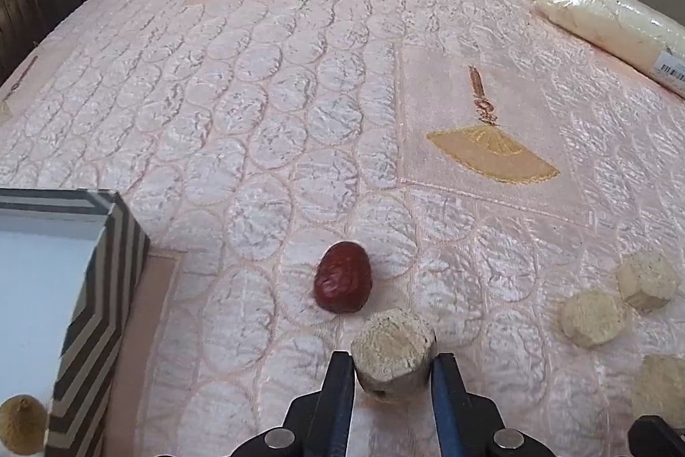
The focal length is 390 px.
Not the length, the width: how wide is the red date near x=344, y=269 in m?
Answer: 0.021 m
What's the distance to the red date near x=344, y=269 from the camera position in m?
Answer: 0.141 m
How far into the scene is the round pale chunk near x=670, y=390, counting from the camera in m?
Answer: 0.110 m
